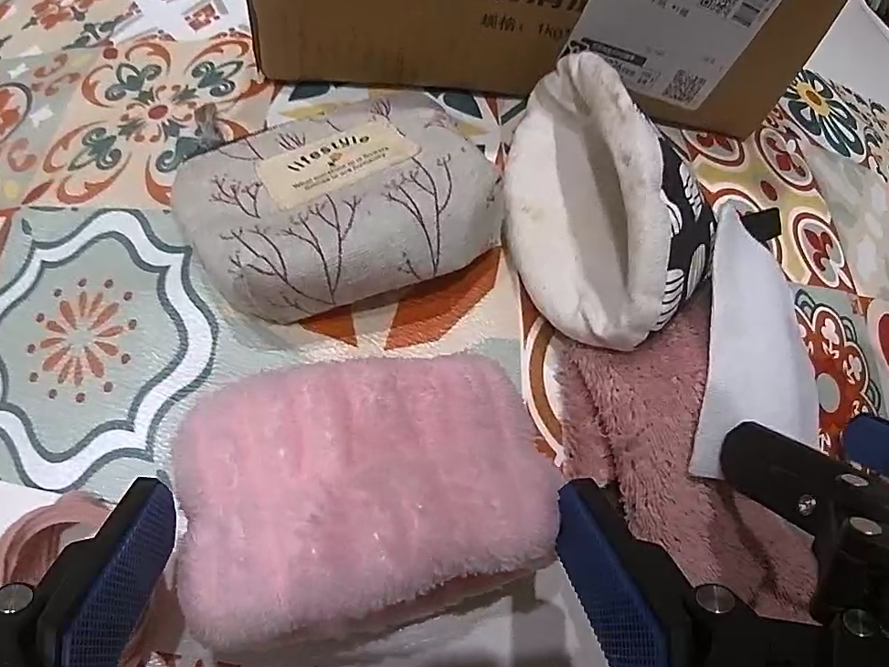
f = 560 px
Find which of the fluffy light pink cloth @ [367, 492] and the white cloth @ [758, 376] lies farther from the camera.
A: the fluffy light pink cloth
B: the white cloth
=> B: the white cloth
Please determine how far apart the fluffy light pink cloth @ [367, 492] and the grey printed pouch @ [352, 203] are.
A: 4.4 centimetres
B: 8.2 centimetres
=> B: 8.2 centimetres
Jaw opening for the grey printed pouch?
A: 8.9 centimetres
B: 5.7 centimetres
=> A: 8.9 centimetres
